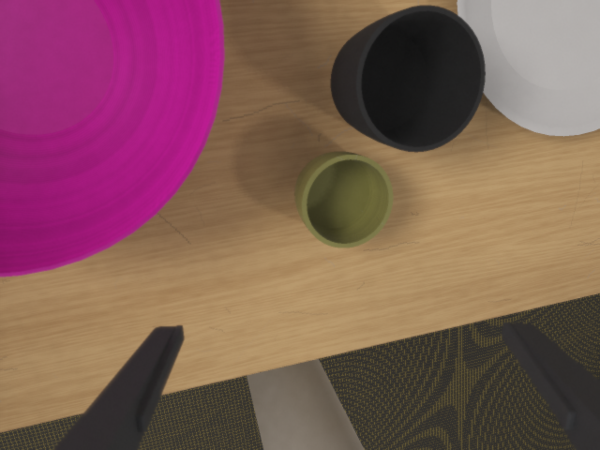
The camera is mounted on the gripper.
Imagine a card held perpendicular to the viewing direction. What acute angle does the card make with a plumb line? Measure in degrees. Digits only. 69
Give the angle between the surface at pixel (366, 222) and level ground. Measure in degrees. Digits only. 86
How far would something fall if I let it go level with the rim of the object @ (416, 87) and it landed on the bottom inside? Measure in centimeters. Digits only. 4
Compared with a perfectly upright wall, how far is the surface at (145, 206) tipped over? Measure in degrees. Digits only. 10
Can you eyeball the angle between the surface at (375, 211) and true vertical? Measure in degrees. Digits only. 3
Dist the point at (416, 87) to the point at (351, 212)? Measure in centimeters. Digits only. 7
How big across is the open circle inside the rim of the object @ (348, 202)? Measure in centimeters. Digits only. 4
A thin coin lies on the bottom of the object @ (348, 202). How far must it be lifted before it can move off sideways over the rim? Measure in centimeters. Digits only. 2
